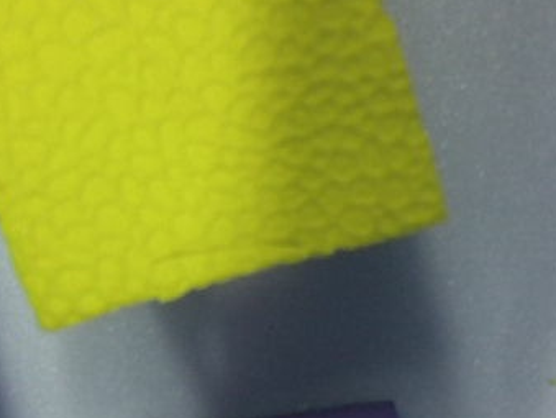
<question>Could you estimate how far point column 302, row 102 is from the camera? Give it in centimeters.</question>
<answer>14.8 centimeters</answer>
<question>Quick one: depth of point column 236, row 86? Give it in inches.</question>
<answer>5.8 inches</answer>
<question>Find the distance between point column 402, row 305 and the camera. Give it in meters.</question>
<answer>0.168 meters</answer>
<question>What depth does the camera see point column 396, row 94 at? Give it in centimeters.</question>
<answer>15.0 centimeters</answer>
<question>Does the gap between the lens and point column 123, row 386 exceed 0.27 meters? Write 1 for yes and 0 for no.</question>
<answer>0</answer>
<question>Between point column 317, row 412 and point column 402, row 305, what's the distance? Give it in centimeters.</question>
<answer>3.2 centimeters</answer>
